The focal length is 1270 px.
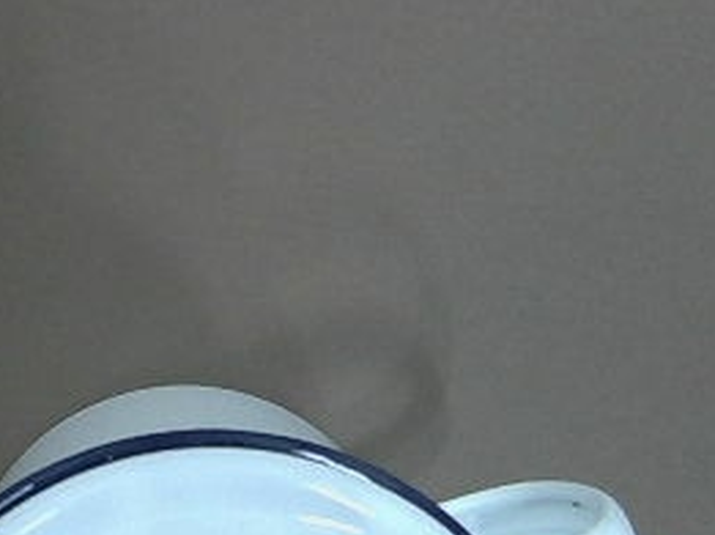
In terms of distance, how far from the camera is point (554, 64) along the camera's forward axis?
0.973 feet

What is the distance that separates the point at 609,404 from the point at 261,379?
79mm

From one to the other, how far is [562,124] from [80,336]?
0.390 feet

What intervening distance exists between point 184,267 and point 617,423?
105 mm

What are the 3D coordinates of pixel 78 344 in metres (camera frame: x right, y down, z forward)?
(-0.062, 0.017, 0.281)

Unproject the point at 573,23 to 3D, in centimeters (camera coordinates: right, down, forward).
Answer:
(4.8, -5.5, 29.7)

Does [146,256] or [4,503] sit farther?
[146,256]

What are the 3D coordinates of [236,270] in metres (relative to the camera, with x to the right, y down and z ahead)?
(-0.027, 0.001, 0.286)

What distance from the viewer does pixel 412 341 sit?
0.294m

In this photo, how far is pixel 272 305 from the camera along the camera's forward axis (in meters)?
0.288

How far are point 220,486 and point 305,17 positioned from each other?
138 millimetres

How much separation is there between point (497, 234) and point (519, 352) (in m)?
0.027

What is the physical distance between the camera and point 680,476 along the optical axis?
306 millimetres

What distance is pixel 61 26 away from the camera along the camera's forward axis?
27.7 centimetres

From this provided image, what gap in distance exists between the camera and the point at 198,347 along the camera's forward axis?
0.286m

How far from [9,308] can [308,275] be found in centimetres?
6.8

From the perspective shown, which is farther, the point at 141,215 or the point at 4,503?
the point at 141,215

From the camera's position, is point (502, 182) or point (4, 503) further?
point (502, 182)

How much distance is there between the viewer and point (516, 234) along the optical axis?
29.7 cm

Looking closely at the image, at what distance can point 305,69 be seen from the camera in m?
0.287

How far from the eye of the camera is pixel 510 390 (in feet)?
0.980
